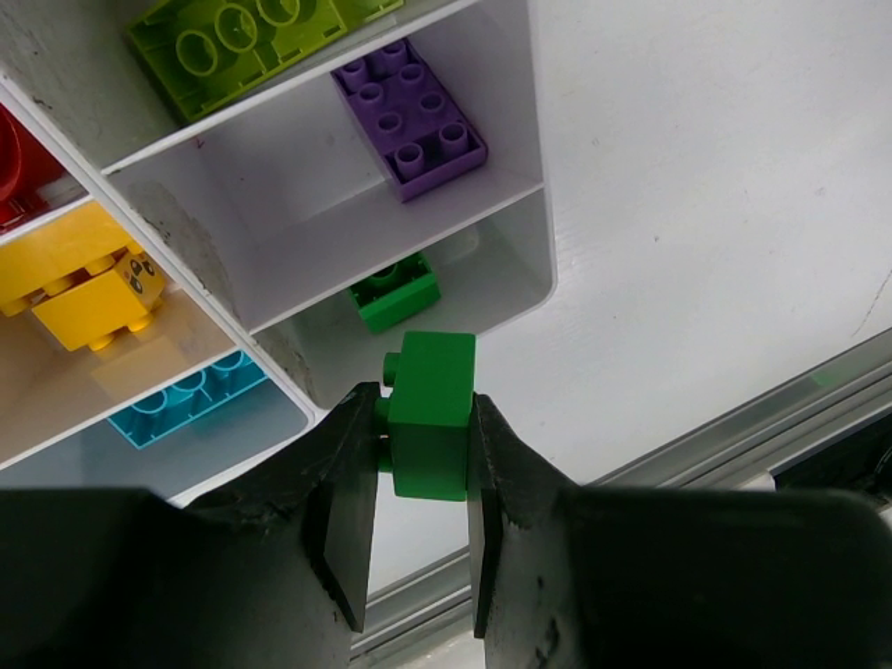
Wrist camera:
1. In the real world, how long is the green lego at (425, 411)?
About 0.042 m.
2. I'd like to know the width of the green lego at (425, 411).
About 0.022 m.
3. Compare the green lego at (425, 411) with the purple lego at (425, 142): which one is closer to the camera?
The green lego.
